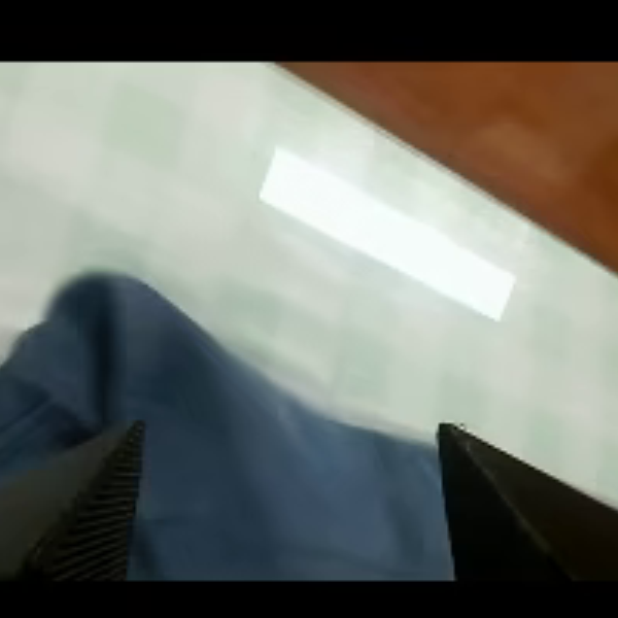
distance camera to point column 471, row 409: 46.3 centimeters
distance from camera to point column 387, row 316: 44.2 centimeters
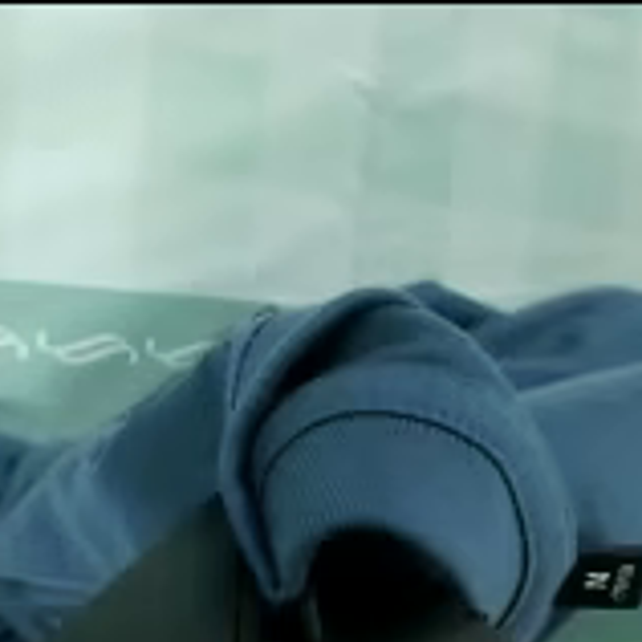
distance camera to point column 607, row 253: 40.1 centimeters
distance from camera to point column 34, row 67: 29.6 centimeters
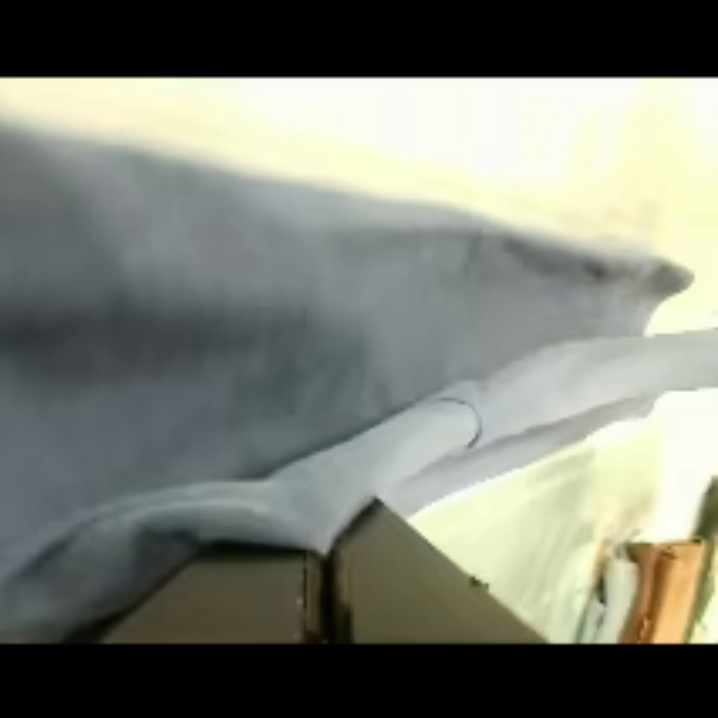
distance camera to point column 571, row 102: 45.2 centimeters
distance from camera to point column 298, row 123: 28.6 centimeters
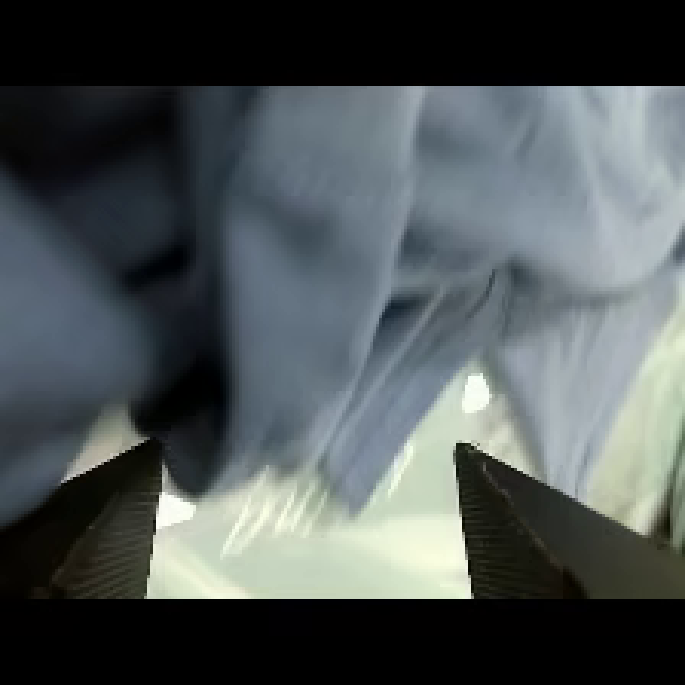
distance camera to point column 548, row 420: 38.7 centimeters
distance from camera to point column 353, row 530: 27.8 centimeters
